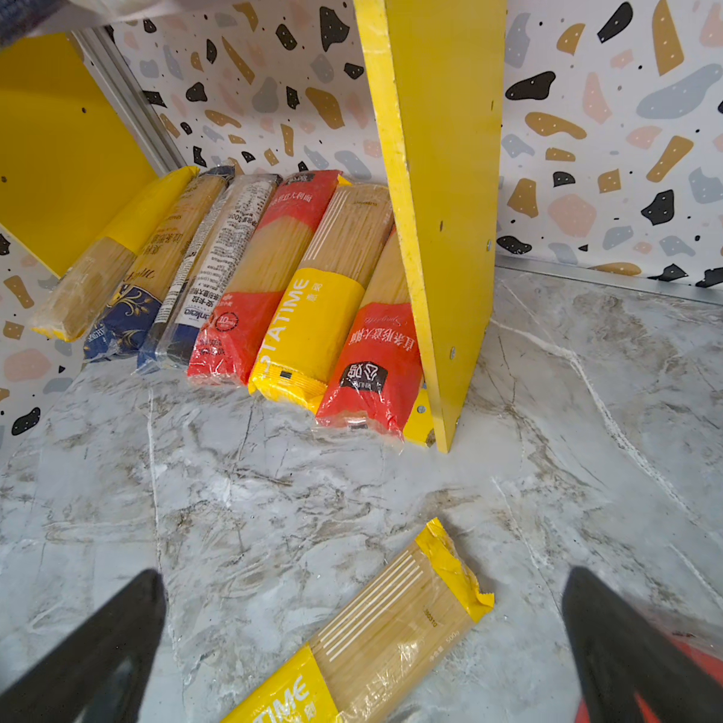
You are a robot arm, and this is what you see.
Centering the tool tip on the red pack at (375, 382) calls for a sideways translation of one centimetre right.
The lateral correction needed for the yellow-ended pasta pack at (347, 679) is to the left.
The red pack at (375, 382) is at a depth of thirty-one centimetres.
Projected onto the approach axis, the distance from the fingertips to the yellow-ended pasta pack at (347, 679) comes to thirteen centimetres.
